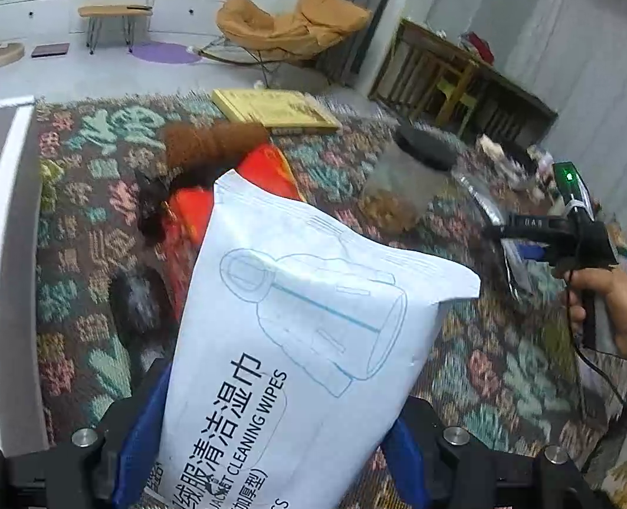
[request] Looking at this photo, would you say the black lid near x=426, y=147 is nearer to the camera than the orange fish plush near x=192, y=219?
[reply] Nope
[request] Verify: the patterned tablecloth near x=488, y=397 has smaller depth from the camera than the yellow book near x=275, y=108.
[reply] Yep
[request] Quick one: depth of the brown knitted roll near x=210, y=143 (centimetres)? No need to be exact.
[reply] 35 cm
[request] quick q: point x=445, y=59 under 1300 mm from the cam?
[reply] Nope
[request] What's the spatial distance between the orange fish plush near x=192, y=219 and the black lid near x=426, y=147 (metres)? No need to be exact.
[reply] 0.29 m
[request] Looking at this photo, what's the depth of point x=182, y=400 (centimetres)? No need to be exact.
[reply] 9 cm
